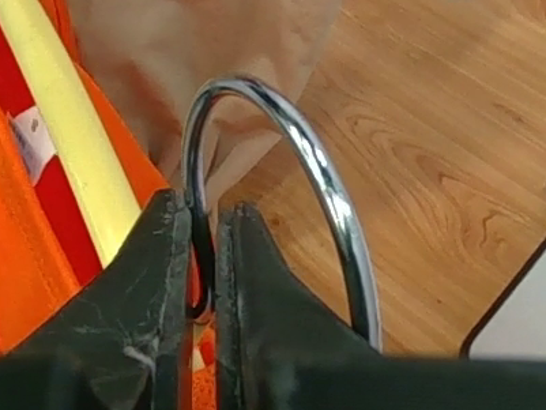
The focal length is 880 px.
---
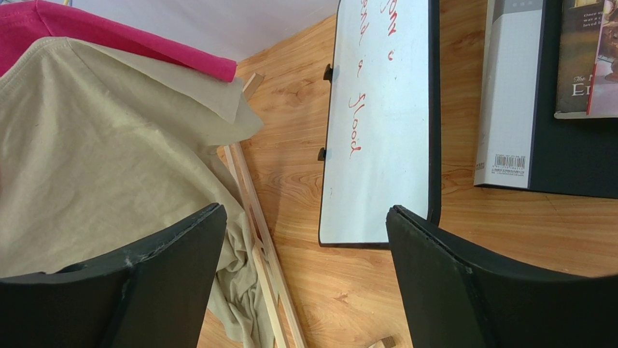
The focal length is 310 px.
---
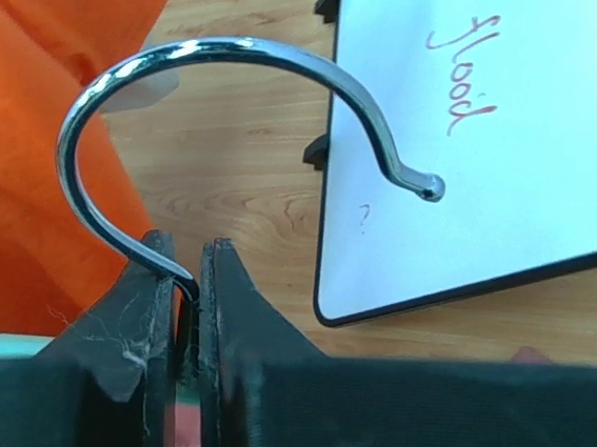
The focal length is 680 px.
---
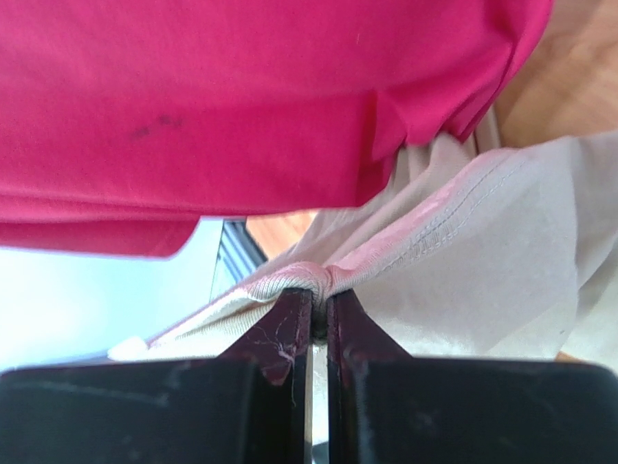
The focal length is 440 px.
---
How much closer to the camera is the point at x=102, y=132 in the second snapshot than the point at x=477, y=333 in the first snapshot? 112mm.
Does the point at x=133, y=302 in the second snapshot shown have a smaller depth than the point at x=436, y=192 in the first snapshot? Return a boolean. True
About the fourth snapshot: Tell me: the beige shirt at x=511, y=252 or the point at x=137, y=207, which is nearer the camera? The beige shirt at x=511, y=252.
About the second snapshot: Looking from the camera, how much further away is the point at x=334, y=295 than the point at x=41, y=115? Approximately 112mm.
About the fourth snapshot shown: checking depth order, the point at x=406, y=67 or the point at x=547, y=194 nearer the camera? The point at x=547, y=194.
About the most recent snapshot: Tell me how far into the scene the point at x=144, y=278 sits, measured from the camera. Approximately 823mm.
